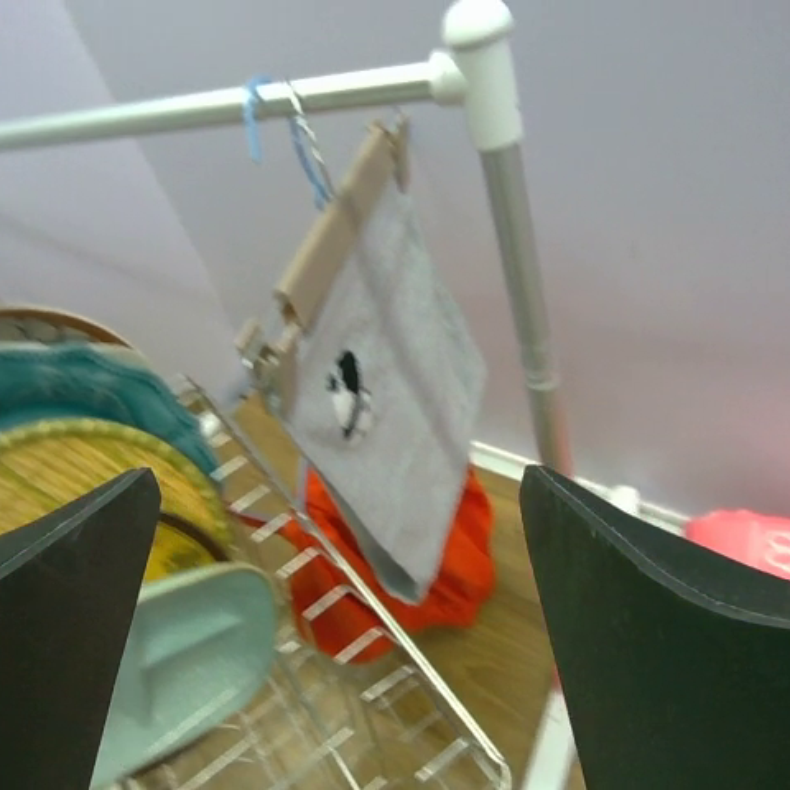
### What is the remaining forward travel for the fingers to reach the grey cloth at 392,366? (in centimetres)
25.2 centimetres or so.

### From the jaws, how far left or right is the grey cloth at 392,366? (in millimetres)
From here, 31 millimetres to the right.

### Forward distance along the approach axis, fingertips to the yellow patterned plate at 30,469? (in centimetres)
11.6 centimetres ahead.

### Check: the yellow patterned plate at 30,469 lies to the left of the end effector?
yes

